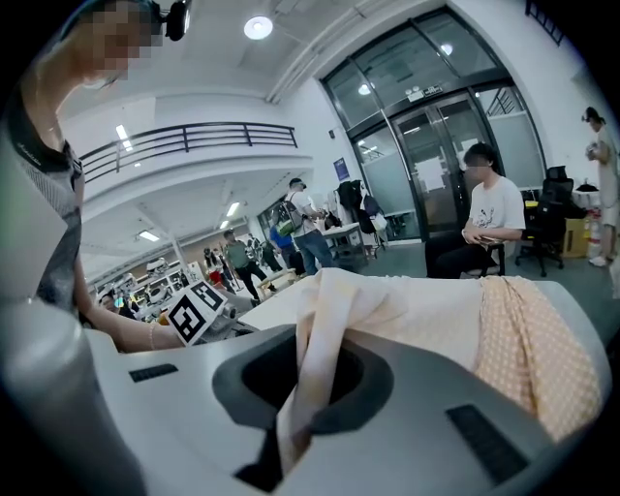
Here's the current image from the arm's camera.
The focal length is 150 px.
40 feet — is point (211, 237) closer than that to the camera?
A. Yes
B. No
A

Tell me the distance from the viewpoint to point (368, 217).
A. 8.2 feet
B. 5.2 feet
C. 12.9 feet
A

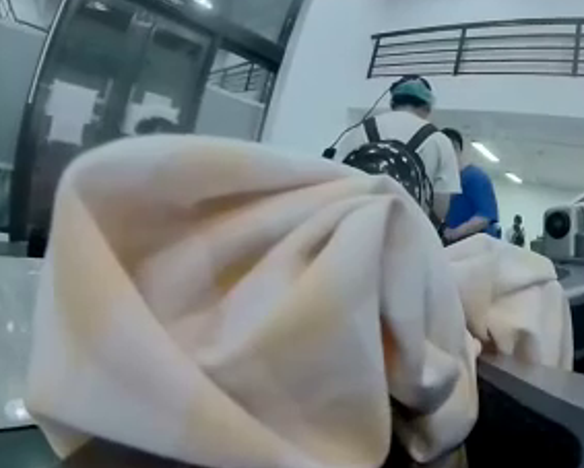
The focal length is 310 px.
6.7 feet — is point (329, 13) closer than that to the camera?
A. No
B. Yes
A

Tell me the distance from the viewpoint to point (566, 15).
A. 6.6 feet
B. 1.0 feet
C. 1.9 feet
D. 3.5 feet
A

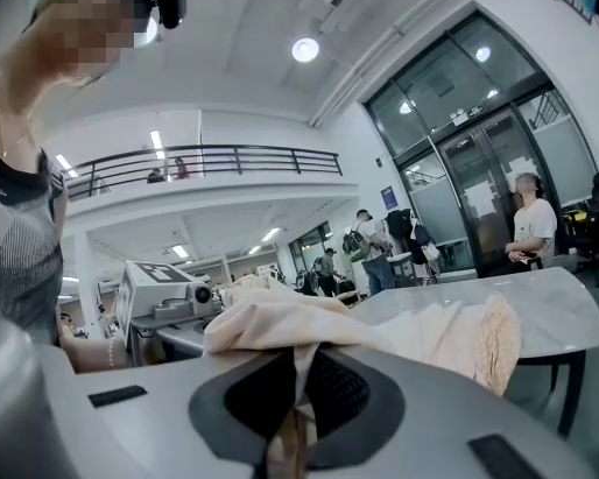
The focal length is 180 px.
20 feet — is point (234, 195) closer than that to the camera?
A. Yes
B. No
A

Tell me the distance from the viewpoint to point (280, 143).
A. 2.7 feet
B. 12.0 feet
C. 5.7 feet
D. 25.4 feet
B

